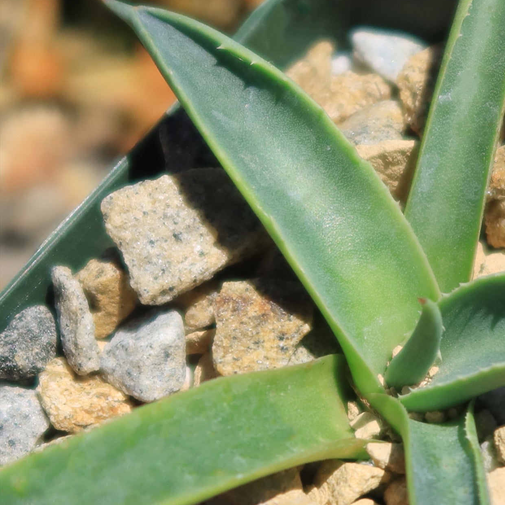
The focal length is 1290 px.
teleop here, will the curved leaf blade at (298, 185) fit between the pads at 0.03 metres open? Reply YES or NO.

YES

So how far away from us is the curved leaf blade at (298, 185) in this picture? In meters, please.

0.143

